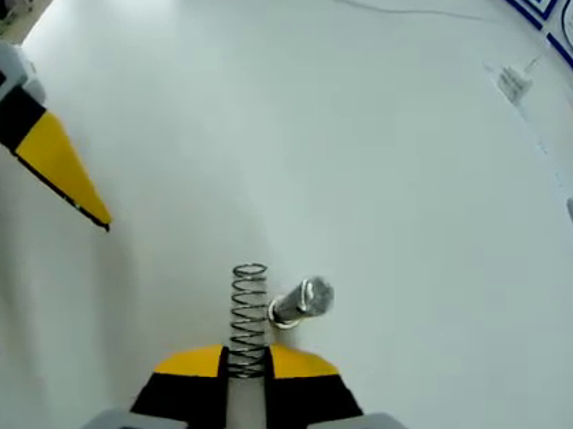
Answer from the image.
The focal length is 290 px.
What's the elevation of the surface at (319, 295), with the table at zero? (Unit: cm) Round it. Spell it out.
six centimetres

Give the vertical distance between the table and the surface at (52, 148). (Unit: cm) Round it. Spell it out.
seven centimetres

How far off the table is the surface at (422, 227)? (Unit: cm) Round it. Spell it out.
zero centimetres

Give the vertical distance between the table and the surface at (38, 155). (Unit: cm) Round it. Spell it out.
seven centimetres

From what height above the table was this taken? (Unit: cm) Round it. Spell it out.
fourteen centimetres

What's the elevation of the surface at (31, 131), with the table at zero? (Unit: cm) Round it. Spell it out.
seven centimetres

